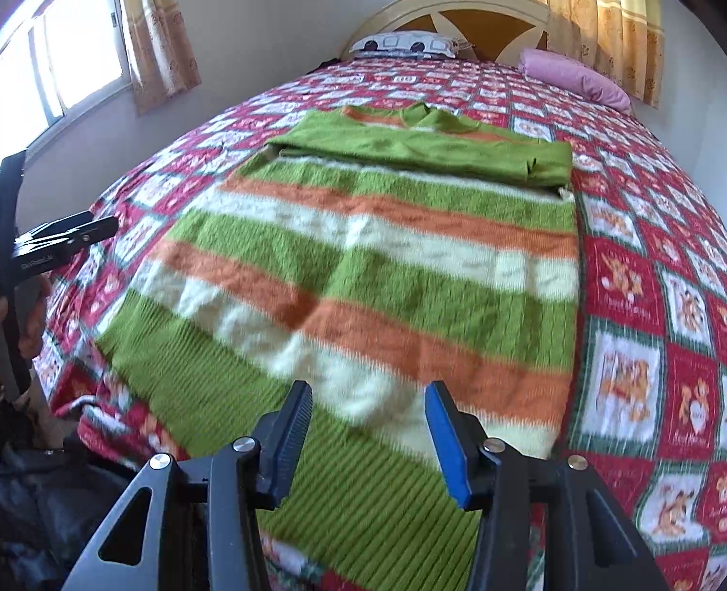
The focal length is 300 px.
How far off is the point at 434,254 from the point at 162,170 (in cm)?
58.2

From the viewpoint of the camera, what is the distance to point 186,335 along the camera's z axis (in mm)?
202

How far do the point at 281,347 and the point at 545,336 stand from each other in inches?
6.96

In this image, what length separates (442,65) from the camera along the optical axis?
96.1 centimetres

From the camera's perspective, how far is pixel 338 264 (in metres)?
0.235

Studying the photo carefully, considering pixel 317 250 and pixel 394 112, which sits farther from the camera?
pixel 394 112

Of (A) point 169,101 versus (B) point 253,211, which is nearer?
(B) point 253,211

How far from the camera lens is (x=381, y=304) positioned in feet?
0.643

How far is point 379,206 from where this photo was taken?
10.15 inches

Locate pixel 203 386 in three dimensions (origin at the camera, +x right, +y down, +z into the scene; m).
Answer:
(-0.111, 0.062, 0.176)

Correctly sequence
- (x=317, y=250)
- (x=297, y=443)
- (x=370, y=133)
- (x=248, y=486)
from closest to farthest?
(x=248, y=486), (x=297, y=443), (x=317, y=250), (x=370, y=133)

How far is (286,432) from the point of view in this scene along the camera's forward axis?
0.083 m

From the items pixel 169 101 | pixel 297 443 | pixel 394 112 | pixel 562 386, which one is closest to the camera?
pixel 297 443

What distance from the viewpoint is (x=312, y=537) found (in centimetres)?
10.9

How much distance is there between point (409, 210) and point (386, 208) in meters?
0.020

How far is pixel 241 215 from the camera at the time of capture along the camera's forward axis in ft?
0.942

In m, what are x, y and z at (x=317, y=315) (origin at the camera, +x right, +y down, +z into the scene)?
(-0.033, 0.014, 0.208)

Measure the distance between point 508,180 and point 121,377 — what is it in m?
0.412

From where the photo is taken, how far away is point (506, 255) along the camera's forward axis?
0.669ft

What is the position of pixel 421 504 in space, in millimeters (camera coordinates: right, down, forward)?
(29, 103, 117)

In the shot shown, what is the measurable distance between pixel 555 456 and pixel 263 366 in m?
0.197

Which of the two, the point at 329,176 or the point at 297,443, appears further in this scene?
the point at 329,176

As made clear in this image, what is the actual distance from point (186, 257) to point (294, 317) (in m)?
0.150
